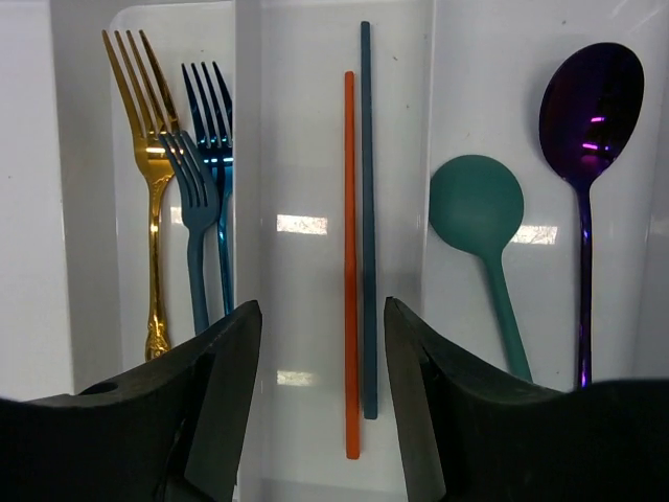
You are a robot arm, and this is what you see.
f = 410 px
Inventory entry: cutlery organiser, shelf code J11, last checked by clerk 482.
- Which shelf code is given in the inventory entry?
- J11
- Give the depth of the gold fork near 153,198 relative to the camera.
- Somewhere near 0.201 m.
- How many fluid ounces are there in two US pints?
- 32 fluid ounces
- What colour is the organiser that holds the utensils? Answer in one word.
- White
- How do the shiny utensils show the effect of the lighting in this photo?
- They show bright reflected highlights.
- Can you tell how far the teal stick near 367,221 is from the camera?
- Looks like 0.189 m.
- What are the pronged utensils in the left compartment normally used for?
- Picking up and eating food
